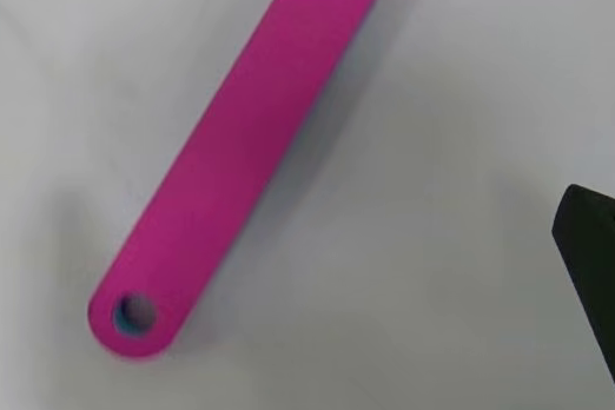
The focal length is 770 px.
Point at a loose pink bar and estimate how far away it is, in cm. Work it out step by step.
Position in the image: (255, 110)
Endpoints: (221, 87), (297, 133)
Size in the image = √((297 - 221)² + (133 - 87)²) = 89 px
Actual size ≈ 2.0 cm
Distance from the camera = focal length × actual size / size in the image = 770 × 2.0 / 89 = 17.3 cm
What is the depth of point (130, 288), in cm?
16.3
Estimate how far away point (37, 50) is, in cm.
18.9
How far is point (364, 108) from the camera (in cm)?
18.3
